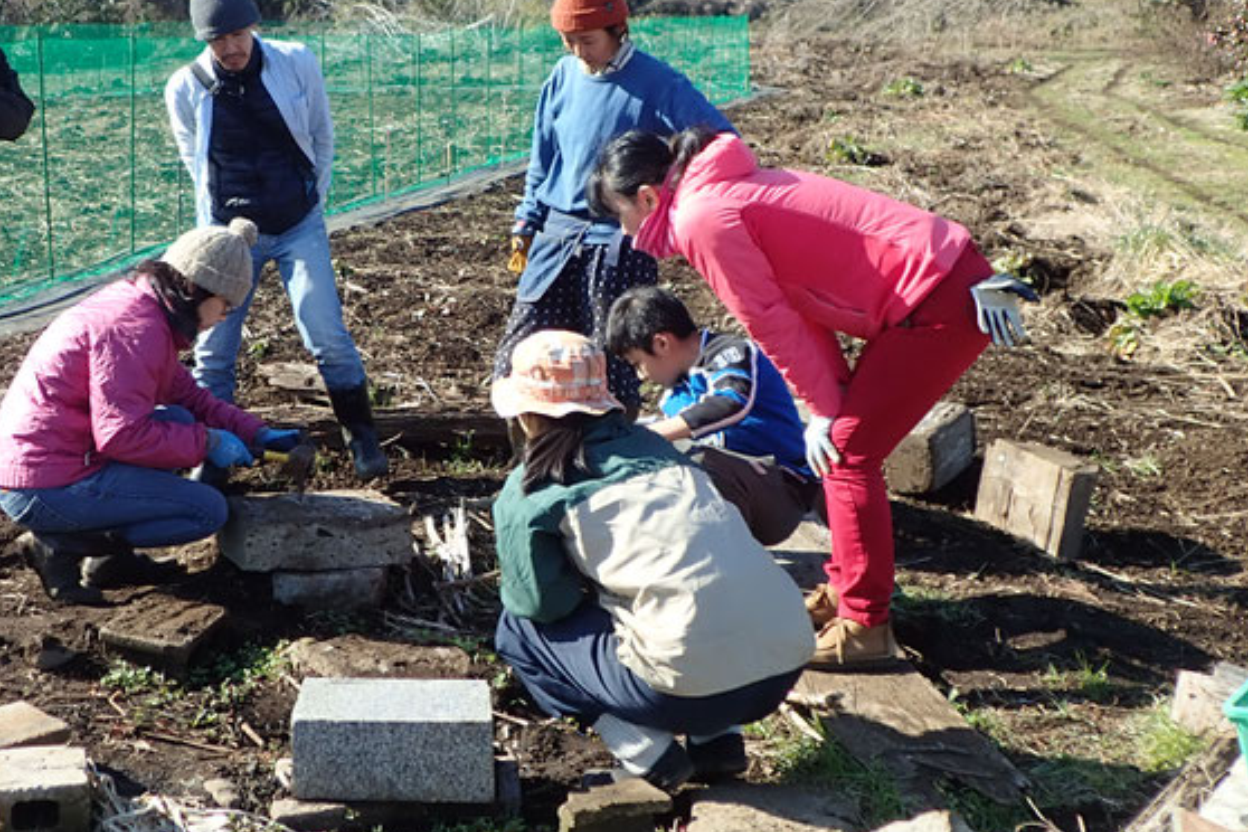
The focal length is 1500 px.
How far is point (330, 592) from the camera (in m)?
4.195
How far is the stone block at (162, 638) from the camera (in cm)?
387.1
